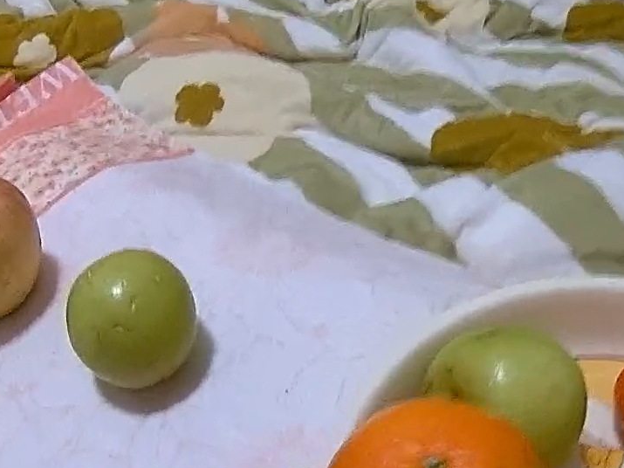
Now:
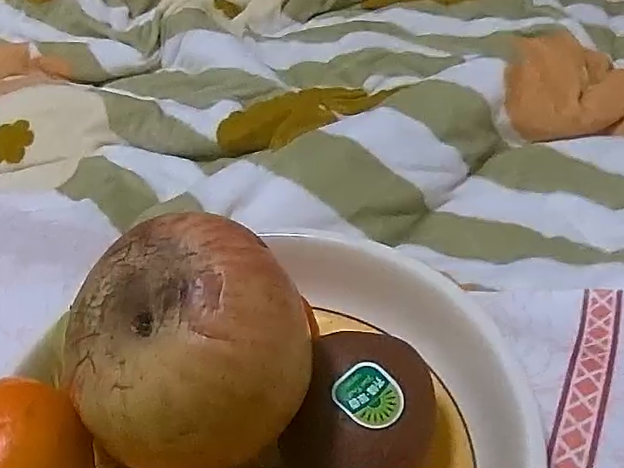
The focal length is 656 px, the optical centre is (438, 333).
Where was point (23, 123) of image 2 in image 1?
[212, 87]
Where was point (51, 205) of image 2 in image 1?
[243, 179]
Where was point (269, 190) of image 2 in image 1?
[502, 214]
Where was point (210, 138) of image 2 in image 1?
[423, 144]
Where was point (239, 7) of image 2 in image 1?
[440, 13]
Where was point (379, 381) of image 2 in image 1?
out of view
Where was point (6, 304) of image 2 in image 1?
[292, 294]
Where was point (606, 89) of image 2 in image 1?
out of view
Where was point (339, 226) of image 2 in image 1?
[569, 264]
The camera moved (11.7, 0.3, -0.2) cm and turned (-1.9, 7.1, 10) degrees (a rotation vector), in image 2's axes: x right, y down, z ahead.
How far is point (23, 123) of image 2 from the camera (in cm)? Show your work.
In image 1: (212, 87)
Lens distortion: too large to triangulate
Estimated depth: about 68.3 cm
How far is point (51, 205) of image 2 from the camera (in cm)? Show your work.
In image 1: (243, 179)
Lens distortion: too large to triangulate
Estimated depth: about 62.3 cm
